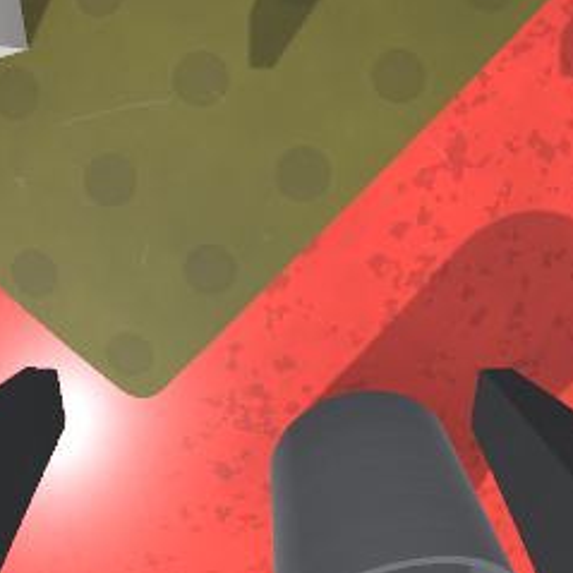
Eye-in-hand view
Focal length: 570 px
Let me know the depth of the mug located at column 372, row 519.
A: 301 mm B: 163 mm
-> B: 163 mm
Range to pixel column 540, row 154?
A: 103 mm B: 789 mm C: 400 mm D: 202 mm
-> D: 202 mm
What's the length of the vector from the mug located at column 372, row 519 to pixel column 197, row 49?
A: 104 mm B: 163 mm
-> B: 163 mm
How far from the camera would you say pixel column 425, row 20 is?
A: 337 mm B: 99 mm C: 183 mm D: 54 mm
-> C: 183 mm
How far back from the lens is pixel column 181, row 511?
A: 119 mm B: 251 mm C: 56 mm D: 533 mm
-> B: 251 mm
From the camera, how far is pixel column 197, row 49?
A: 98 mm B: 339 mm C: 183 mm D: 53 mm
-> C: 183 mm
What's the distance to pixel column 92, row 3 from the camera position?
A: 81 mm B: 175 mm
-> B: 175 mm
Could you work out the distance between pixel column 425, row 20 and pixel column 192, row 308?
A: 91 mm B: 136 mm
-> B: 136 mm
